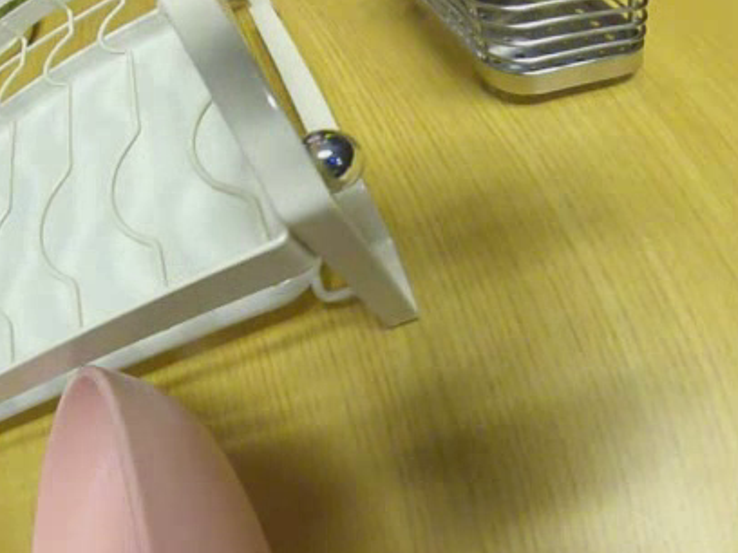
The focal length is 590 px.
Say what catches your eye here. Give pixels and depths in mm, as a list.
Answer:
- round yellow wooden table [711,300]: 174 mm
- dish rack [24,228]: 277 mm

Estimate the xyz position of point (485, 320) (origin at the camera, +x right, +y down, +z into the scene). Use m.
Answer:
(0.038, 0.015, 0.193)

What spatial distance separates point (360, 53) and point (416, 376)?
0.582 ft

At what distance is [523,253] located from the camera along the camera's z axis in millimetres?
199

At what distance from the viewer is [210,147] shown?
0.839 ft

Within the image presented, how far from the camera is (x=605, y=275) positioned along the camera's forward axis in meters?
0.19

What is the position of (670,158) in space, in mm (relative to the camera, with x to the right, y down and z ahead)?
(113, -58, 199)

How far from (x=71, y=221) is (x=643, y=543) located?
0.28 m

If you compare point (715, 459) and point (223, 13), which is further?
point (715, 459)

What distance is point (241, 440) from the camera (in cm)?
19.7

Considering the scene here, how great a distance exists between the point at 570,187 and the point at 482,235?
40mm

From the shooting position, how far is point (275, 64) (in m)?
0.27

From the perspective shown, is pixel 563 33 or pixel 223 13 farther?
pixel 563 33

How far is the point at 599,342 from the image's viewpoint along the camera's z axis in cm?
17.9

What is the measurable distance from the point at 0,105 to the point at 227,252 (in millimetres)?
236

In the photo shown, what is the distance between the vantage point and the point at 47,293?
0.830ft

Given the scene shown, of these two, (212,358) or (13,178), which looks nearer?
(212,358)

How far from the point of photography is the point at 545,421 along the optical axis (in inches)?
6.80
